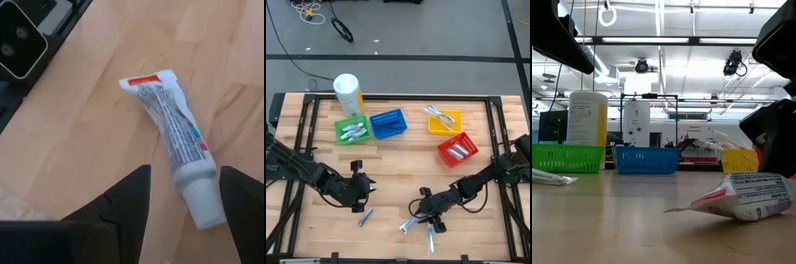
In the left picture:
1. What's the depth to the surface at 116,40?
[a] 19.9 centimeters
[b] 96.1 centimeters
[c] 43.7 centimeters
a
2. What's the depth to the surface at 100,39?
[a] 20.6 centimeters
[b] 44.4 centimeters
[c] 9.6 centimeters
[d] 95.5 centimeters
a
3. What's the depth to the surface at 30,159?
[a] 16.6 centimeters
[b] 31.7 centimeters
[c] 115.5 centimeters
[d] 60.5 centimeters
a
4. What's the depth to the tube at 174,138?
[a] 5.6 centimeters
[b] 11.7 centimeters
b
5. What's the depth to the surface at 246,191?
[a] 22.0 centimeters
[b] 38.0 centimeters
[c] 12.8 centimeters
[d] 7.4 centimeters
d
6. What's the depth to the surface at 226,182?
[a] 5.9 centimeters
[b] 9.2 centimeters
b
